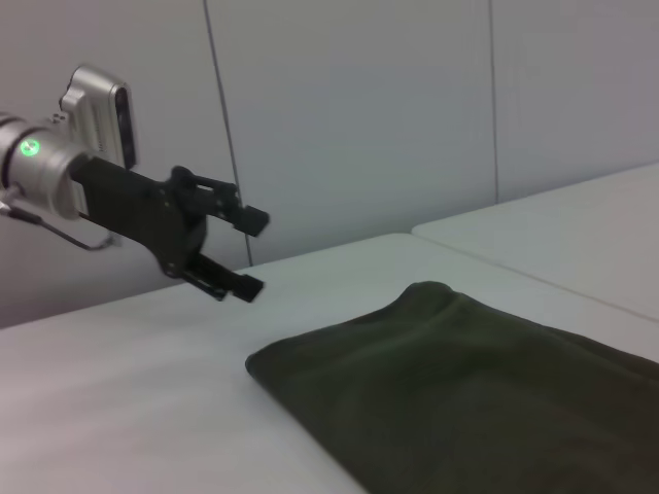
The shirt at (463,391) appears at a camera distance of forty-three centimetres.
The spot at pixel (597,209) appears at a camera distance of eighty-four centimetres.
The spot at pixel (430,192) appears at a camera distance of ninety centimetres.
